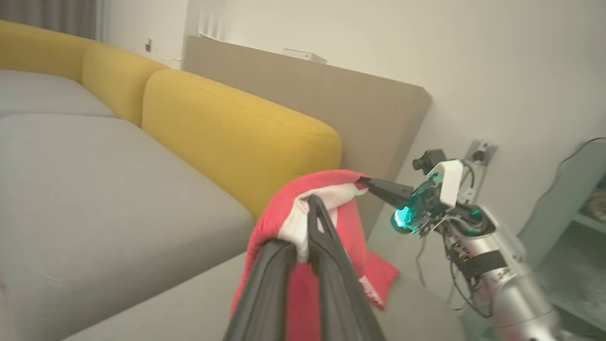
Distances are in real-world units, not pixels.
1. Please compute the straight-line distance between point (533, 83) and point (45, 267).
~147.6 cm
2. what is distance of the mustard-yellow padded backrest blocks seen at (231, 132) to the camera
~91.4 cm
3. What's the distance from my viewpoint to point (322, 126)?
~86.1 cm
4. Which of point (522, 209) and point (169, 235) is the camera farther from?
point (522, 209)
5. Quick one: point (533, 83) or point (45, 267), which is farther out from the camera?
point (533, 83)
